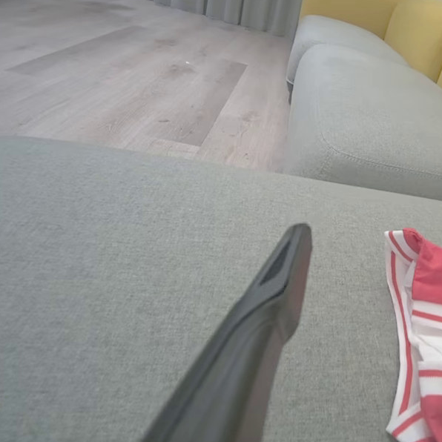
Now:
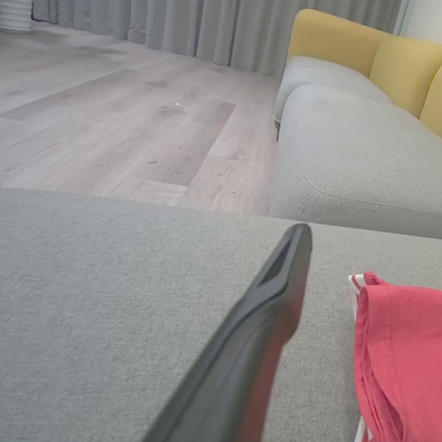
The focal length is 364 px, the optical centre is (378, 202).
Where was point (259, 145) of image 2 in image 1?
[271, 107]
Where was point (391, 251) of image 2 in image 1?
[417, 213]
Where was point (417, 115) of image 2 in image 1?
[435, 79]
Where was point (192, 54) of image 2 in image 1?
[201, 12]
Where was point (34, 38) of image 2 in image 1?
out of view
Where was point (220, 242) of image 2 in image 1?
[242, 197]
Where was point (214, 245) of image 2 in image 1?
[236, 200]
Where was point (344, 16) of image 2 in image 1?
out of view
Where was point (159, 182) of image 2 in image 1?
[171, 141]
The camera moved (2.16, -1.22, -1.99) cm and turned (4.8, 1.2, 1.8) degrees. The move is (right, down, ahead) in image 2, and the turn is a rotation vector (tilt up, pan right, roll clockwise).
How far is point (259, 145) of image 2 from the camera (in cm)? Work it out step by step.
In image 1: (271, 107)
Lens distortion: small
With the camera's turn undone = (271, 107) rotated by (-4.8, -1.2, -1.8) degrees = (262, 142)
Disparity in x = 262 − 259 = 3 px, too small to triangulate
Depth by eye ≈ 172.1 cm
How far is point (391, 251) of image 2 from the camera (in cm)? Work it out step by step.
In image 1: (417, 213)
Lens distortion: small
With the camera's turn undone = (417, 213) rotated by (-4.8, -1.2, -1.8) degrees = (410, 242)
Disparity in x = 410 − 391 = 19 px
Pixels from centre = 410 − 378 = 32 px
Depth = (focal length × move right − pixels from centre × move ahead) ÷ disparity = (364 × 2.16 − 32 × (-1.99)) ÷ 19 = (786.24 − (-63.68)) ÷ 19 = 849.92 ÷ 19 = 44.7 cm
